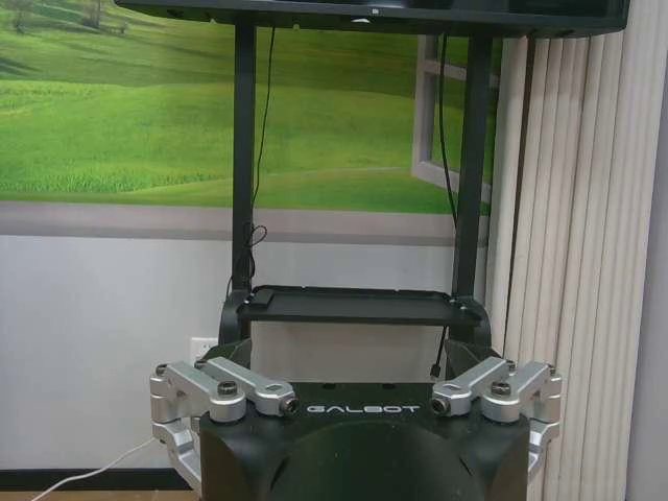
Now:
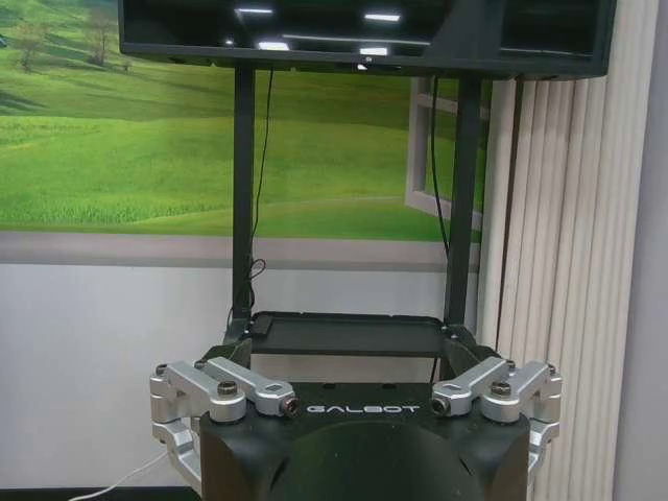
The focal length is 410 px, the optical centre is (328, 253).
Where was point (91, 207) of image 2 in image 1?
[86, 176]
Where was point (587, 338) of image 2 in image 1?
[601, 313]
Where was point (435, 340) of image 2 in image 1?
[443, 313]
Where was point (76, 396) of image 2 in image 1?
[71, 373]
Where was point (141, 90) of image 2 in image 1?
[138, 54]
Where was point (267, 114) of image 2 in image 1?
[269, 78]
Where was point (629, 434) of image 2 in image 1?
[645, 414]
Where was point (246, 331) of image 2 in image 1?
[246, 301]
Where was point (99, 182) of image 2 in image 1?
[95, 150]
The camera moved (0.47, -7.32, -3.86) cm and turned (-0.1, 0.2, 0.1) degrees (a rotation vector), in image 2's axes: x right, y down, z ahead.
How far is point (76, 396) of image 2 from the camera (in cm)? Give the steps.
Same point in image 1: (71, 373)
Lens distortion: small
With the camera's turn undone = (71, 373) rotated by (0.1, -0.2, -0.1) degrees = (69, 373)
Disparity in y = 373 − 396 = -23 px
Pixels from centre = 373 − 253 = 120 px
Depth = (focal length × move down − pixels from centre × move ahead) / disparity = (410 × (-7.32) − 120 × (-3.86)) / (-23) = (-3001.2 − (-463.2)) / (-23) = -2538 / (-23) = 110.3 cm
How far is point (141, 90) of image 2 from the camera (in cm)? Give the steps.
Same point in image 1: (138, 54)
Lens distortion: small
With the camera's turn undone = (138, 54) rotated by (0.1, -0.2, -0.1) degrees = (136, 53)
Disparity in y = 53 − 90 = -37 px
Pixels from centre = 53 − 253 = -200 px
Depth = (focal length × move down − pixels from centre × move ahead) / disparity = (410 × (-7.32) − (-200) × (-3.86)) / (-37) = (-3001.2 − 772) / (-37) = -3773.2 / (-37) = 102.0 cm
